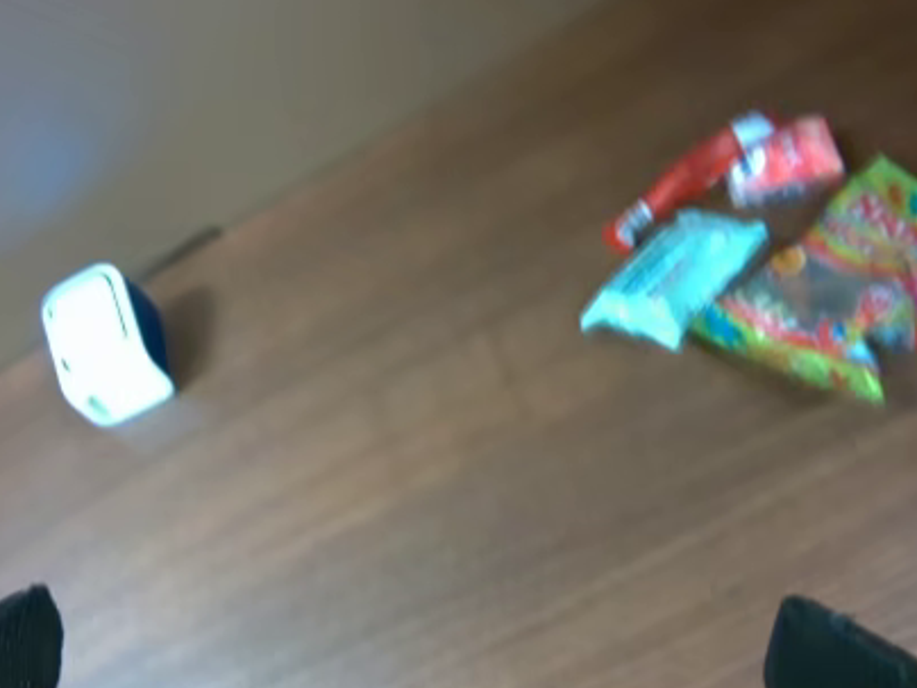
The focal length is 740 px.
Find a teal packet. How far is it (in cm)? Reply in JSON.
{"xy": [700, 250], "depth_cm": 52.0}
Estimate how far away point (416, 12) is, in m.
0.68
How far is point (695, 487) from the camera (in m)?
0.48
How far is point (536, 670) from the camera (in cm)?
45.8
